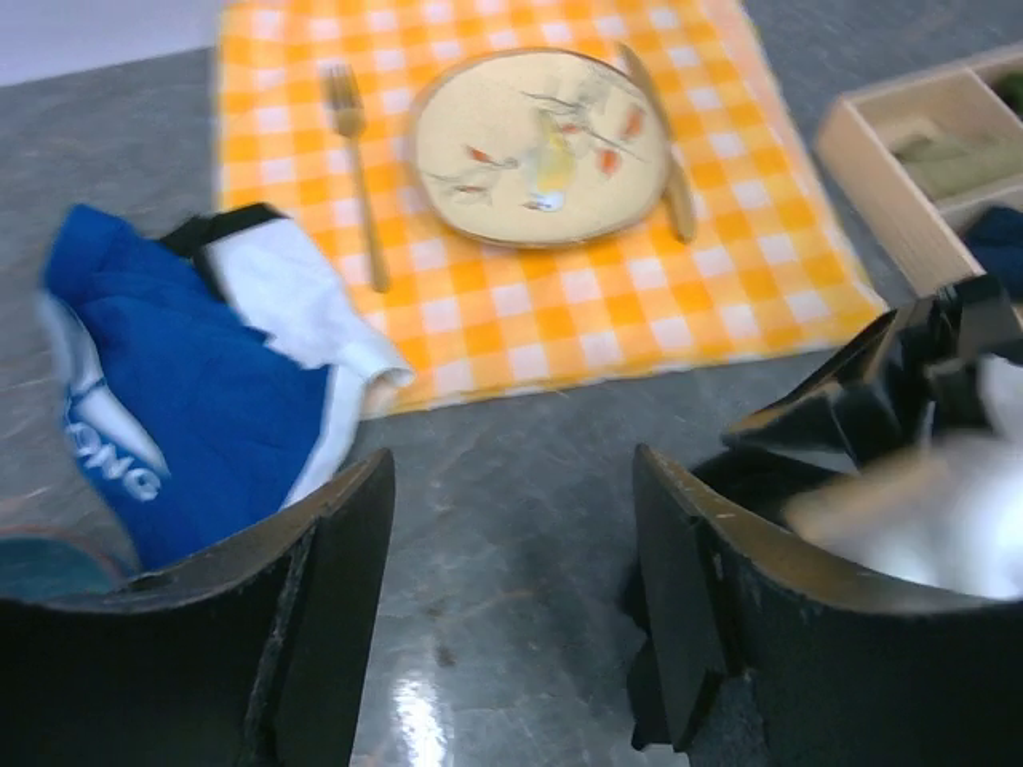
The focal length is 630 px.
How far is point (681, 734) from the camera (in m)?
0.11
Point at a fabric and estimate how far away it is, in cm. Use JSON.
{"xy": [488, 320], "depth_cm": 43.0}
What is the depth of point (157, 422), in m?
0.36
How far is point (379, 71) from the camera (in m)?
0.53
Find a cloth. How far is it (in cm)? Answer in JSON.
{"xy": [200, 430], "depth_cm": 35.9}
